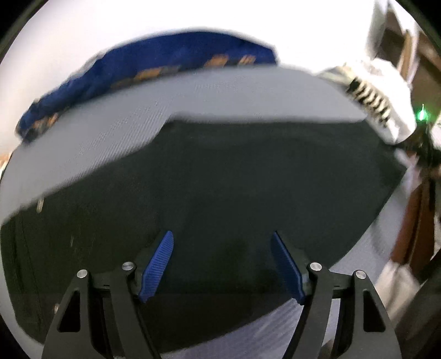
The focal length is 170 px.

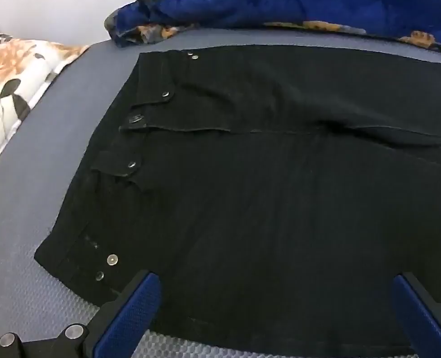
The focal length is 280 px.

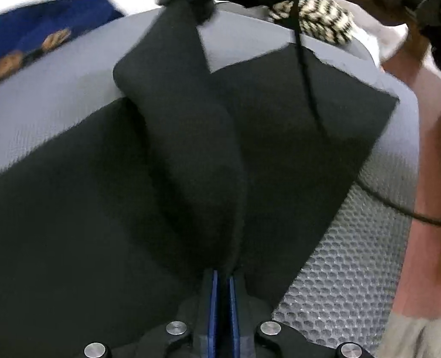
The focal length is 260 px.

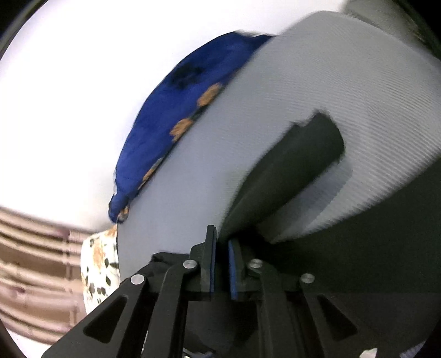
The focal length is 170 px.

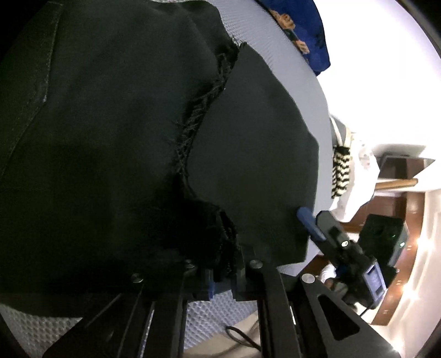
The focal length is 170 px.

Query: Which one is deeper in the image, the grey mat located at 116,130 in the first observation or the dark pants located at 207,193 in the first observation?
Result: The grey mat, by depth.
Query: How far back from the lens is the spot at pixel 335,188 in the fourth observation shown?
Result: The spot at pixel 335,188 in the fourth observation shown sits about 14 cm away.
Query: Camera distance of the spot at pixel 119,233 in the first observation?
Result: Its depth is about 14 cm.
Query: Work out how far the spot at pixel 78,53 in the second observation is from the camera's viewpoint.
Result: About 52 cm from the camera.
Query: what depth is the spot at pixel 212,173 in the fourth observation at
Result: It's about 28 cm away.
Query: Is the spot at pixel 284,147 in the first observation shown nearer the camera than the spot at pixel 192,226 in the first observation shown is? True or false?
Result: False.
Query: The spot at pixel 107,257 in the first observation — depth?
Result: Looks like 12 cm.
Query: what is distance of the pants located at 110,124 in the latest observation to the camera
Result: Maybe 7 cm.
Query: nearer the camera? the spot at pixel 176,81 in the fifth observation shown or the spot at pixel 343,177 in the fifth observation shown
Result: Should be the spot at pixel 176,81 in the fifth observation shown.
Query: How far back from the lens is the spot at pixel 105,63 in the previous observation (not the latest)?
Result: The depth is 27 cm.
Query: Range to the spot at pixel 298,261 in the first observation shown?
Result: Close to 8 cm.
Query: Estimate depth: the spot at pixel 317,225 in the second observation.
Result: About 20 cm from the camera.
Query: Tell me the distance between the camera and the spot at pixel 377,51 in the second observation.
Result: About 36 cm from the camera.
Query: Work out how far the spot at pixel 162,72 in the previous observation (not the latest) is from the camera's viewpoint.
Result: Approximately 34 cm.
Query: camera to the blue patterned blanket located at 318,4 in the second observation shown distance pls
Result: About 37 cm.
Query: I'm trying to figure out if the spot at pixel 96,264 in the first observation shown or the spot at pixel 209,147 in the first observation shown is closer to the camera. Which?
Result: The spot at pixel 96,264 in the first observation shown is closest.
